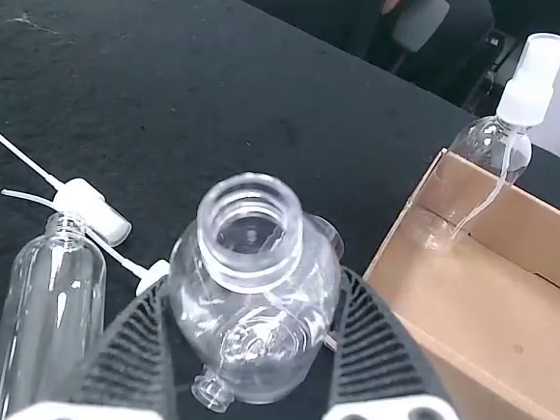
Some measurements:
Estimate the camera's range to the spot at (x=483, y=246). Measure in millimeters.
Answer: 306 millimeters or so.
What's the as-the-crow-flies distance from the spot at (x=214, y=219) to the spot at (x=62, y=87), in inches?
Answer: roughly 10.5 inches
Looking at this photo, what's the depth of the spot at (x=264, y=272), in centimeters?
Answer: Roughly 10.3 centimeters from the viewpoint.
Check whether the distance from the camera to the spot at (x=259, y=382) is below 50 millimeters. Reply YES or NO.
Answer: NO
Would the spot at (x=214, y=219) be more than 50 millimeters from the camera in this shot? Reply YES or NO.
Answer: YES
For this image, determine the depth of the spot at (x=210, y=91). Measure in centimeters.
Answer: Estimated at 34.7 centimeters.
